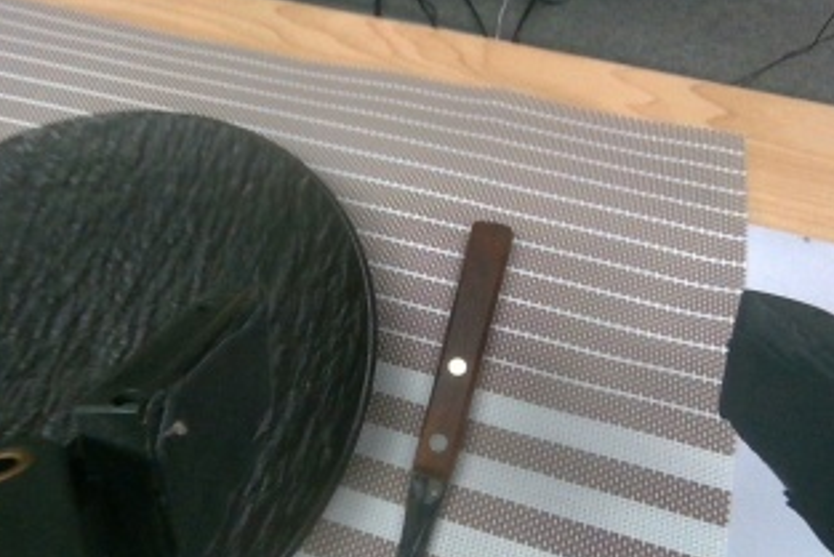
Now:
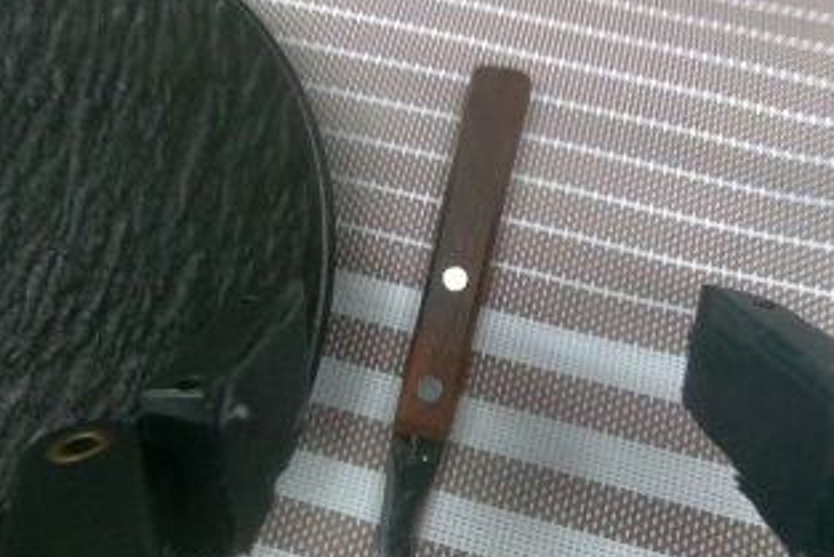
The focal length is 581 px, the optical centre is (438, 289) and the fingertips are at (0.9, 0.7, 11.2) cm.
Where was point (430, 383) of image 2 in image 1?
[438, 439]
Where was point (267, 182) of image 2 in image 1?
[331, 299]
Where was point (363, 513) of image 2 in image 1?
[389, 534]
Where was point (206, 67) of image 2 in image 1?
[292, 221]
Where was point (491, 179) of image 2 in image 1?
[484, 297]
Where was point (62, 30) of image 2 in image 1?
[195, 194]
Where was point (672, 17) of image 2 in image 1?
[614, 188]
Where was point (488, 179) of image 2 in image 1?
[482, 297]
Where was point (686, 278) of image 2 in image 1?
[626, 371]
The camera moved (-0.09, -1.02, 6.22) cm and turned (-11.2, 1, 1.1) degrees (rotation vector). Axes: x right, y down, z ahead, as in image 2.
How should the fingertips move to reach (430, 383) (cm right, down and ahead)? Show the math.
Same point in image 1: (438, 439)
Lens distortion: small
Without the rotation = (438, 439) rotated by (11.2, -1, -1.1) degrees = (430, 322)
Disparity in y = 322 - 383 = -61 px
Pixels from centre = 322 - 289 = 33 px
Depth = (focal length * move down - pixels from centre * move ahead) / disparity = (581 * (-1.02) - 33 * 6.22) / (-61) = (-592.62 - 205.26) / (-61) = -797.88 / (-61) = 13.1 cm
Right of the camera = (x - centre x) * depth / focal length = (430 - 438) * 13.1 / 581 = -0.2 cm
Down from the camera = (y - centre y) * depth / focal length = (383 - 289) * 13.1 / 581 = 2.1 cm
Offset = (right, down, depth) - fingertips = (-0.2, 2.1, 13.1) - (0.9, 0.7, 11.2) = (-1.1, 1.4, 1.9) cm
Between the fingers? no
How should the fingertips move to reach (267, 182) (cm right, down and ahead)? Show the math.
Same point in image 1: (331, 299)
Lens distortion: small
Without the rotation = (331, 299) rotated by (11.2, -1, -1.1) degrees = (318, 186)
Disparity in x = 318 - 267 = 51 px
Pixels from centre = 318 - 438 = -120 px
Depth = (focal length * move right - pixels from centre * move ahead) / disparity = (581 * (-0.09) - (-120) * 6.22) / 51 = (-52.29 - (-746.4)) / 51 = 694.11 / 51 = 13.6 cm
Right of the camera = (x - centre x) * depth / focal length = (267 - 438) * 13.6 / 581 = -4.0 cm
Down from the camera = (y - centre y) * depth / focal length = (182 - 289) * 13.6 / 581 = -2.5 cm
Offset = (right, down, depth) - fingertips = (-4.0, -2.5, 13.6) - (0.9, 0.7, 11.2) = (-4.9, -3.2, 2.4) cm
Between the fingers? no
